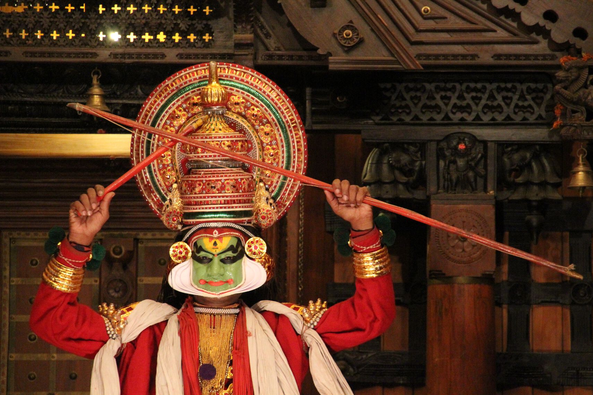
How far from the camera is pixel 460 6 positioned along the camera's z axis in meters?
8.90

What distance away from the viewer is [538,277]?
9.89 meters

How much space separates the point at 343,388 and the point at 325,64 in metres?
1.93

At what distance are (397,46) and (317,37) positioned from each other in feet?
1.22

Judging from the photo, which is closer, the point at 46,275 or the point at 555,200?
the point at 46,275

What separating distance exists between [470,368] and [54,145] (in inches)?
90.4

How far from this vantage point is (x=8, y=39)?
360 inches

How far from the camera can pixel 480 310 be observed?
8898 mm

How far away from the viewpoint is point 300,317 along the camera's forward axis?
7.95m

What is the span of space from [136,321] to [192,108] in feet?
2.79

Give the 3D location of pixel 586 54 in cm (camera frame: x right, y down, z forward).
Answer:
(124, -61, 863)

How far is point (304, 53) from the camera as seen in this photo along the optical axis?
9242 mm

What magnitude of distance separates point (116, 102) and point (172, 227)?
189cm

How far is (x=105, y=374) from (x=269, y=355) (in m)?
0.63

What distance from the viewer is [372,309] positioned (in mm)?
7727

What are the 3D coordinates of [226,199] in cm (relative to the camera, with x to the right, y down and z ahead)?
(-27, 1, 769)

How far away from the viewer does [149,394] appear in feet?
25.3

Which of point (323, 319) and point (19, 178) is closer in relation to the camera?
point (323, 319)

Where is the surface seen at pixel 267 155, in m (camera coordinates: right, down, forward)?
(-0.11, -0.17, 7.84)

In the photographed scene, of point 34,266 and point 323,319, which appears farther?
point 34,266

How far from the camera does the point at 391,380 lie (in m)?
9.80
